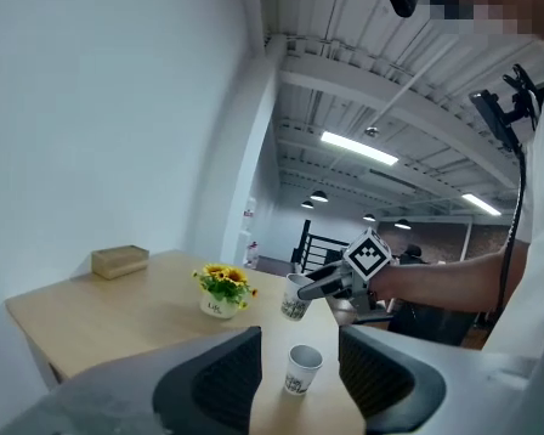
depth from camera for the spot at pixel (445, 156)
228.2 cm
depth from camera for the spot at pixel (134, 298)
50.4 cm
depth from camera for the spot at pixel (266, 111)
167.6 cm
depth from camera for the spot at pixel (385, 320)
92.1 cm
